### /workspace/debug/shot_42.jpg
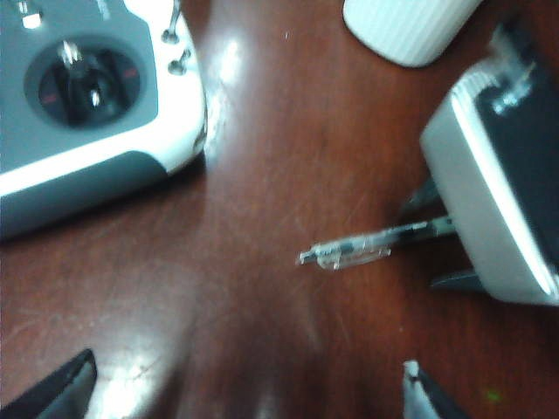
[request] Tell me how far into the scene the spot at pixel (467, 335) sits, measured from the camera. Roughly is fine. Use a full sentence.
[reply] The distance from the camera to the spot at pixel (467, 335) is 23 cm.
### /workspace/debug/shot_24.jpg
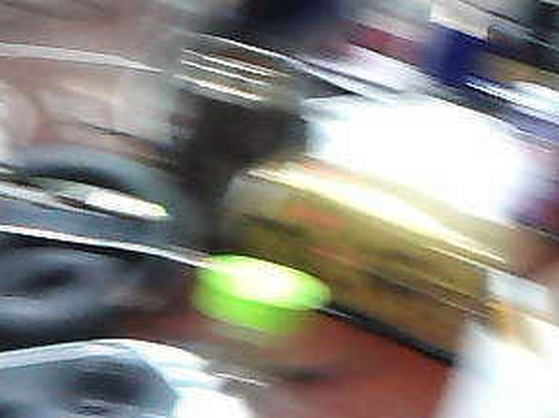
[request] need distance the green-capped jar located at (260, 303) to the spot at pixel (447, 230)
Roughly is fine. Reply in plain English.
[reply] Straight-line distance, the green-capped jar located at (260, 303) to the spot at pixel (447, 230): 19 cm.
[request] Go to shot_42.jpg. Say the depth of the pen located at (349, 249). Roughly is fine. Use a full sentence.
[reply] The camera sees the pen located at (349, 249) at a depth of 24 cm.
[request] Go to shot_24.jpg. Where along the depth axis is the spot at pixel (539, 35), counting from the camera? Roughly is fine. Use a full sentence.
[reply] By my estimate, the spot at pixel (539, 35) is 161 cm from the camera.
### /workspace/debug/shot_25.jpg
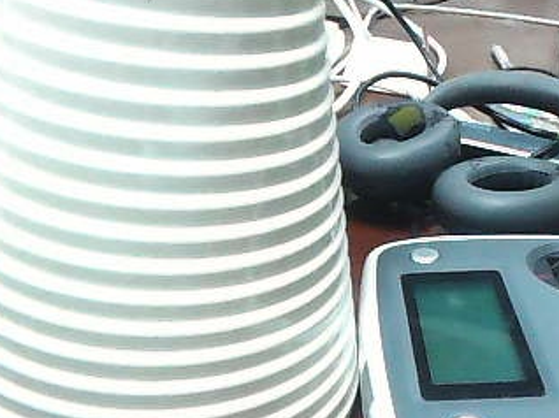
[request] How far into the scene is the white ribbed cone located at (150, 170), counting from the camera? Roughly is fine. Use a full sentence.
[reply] The white ribbed cone located at (150, 170) sits 24 cm from the camera.
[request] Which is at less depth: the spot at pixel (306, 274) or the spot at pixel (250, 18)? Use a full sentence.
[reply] Looking at the spot at pixel (306, 274) and the spot at pixel (250, 18), what sits nearer the lens is the spot at pixel (250, 18).
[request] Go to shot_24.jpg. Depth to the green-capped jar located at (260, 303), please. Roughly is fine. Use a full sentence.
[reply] The depth at the green-capped jar located at (260, 303) is 47 cm.
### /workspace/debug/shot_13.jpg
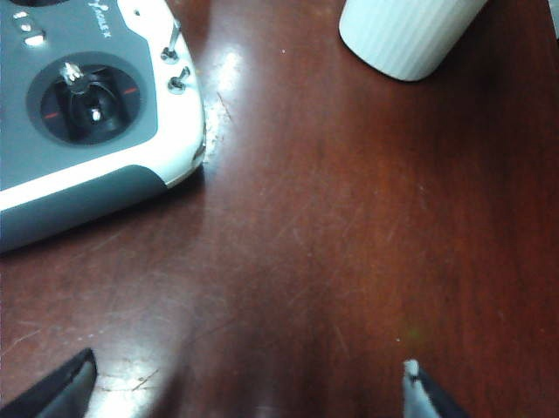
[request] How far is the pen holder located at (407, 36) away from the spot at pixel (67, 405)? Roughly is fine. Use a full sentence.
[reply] The pen holder located at (407, 36) and the spot at pixel (67, 405) sit about 28 cm from each other.
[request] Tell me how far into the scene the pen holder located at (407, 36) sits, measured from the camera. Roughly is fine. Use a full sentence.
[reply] The distance from the camera to the pen holder located at (407, 36) is 27 cm.
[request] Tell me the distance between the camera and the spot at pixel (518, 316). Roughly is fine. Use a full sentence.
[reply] Relative to the camera, the spot at pixel (518, 316) sits at a depth of 25 cm.
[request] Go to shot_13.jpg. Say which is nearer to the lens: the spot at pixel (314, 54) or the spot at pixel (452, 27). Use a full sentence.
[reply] Of the spot at pixel (314, 54) and the spot at pixel (452, 27), the lower depth value goes to the spot at pixel (452, 27).
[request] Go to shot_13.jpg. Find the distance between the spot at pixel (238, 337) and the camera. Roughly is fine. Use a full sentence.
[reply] The spot at pixel (238, 337) is at a depth of 21 cm.
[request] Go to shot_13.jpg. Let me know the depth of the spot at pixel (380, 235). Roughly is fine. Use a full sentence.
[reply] Looking through the camera, the spot at pixel (380, 235) is about 25 cm away.
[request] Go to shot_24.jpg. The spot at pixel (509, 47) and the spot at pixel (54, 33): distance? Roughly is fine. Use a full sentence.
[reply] The 3D distance between the spot at pixel (509, 47) and the spot at pixel (54, 33) comes to 83 cm.
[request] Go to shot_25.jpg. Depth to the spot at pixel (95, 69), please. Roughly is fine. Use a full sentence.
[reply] The spot at pixel (95, 69) has a depth from the camera of 23 cm.
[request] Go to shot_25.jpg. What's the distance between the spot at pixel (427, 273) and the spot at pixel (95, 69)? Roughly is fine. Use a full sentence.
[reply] From the spot at pixel (427, 273) to the spot at pixel (95, 69) it is 18 cm.
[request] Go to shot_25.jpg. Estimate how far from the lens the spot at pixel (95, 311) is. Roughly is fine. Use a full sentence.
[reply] The camera sees the spot at pixel (95, 311) at a depth of 25 cm.
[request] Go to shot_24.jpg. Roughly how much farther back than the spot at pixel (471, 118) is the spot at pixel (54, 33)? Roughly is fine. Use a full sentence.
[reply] The front-to-back separation from the spot at pixel (471, 118) back to the spot at pixel (54, 33) is 54 cm.
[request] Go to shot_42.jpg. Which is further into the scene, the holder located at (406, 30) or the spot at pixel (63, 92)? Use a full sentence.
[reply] Between the holder located at (406, 30) and the spot at pixel (63, 92), the more distant from the lens is the holder located at (406, 30).
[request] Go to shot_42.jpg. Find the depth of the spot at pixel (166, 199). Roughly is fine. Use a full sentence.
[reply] The image puts the spot at pixel (166, 199) at a depth of 23 cm.
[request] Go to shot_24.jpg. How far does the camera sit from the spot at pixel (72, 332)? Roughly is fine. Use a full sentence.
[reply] The range from the camera to the spot at pixel (72, 332) is 48 cm.
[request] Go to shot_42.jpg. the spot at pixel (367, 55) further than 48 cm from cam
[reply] no
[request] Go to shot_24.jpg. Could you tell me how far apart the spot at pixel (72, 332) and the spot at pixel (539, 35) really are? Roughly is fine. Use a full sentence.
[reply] Going straight from the spot at pixel (72, 332) to the spot at pixel (539, 35) covers 134 cm.
